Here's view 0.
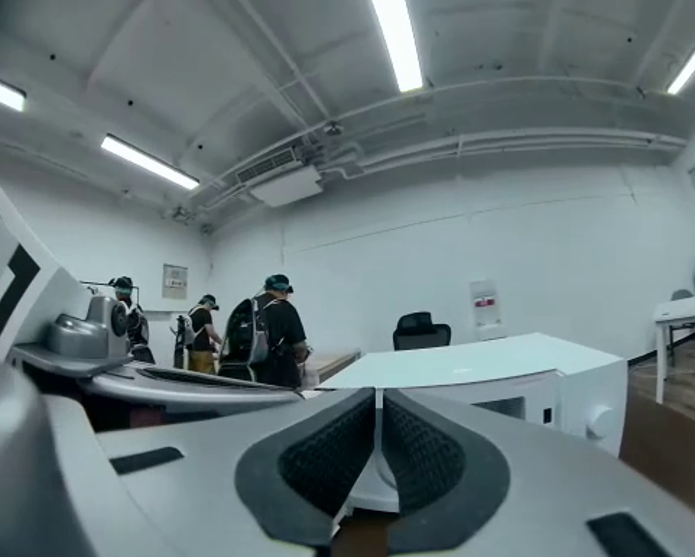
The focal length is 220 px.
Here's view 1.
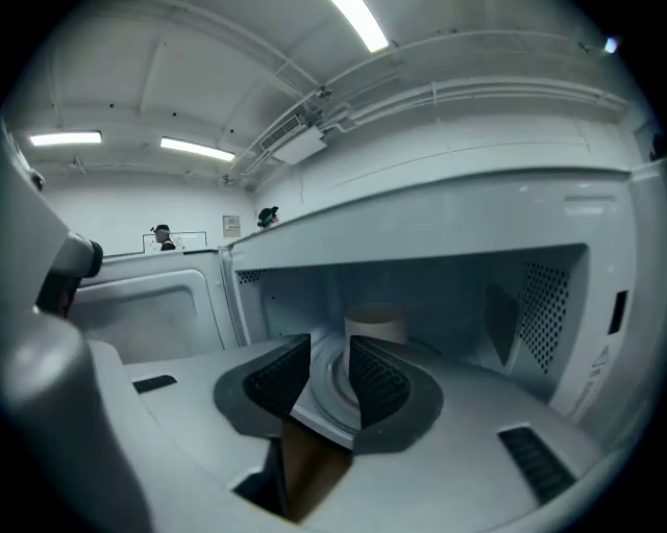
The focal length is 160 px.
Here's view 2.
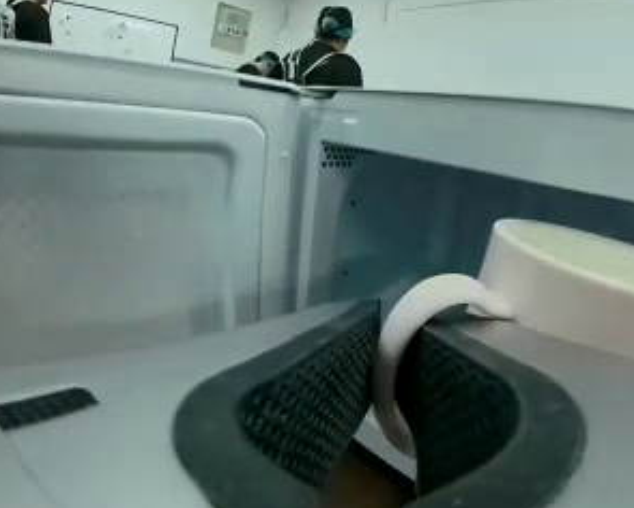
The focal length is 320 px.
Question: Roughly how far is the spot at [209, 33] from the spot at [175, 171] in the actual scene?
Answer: Approx. 4.17 meters

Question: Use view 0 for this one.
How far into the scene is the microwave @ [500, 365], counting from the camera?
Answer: Approx. 0.26 meters

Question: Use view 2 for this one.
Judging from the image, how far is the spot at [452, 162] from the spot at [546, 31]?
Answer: Approx. 2.42 meters

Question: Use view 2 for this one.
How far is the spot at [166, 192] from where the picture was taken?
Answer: Approx. 0.18 meters

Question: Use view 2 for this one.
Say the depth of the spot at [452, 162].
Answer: Approx. 0.14 meters

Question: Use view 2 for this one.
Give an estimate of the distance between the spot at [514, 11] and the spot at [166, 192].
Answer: Approx. 2.61 meters

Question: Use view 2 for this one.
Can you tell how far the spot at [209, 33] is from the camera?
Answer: Approx. 3.29 meters

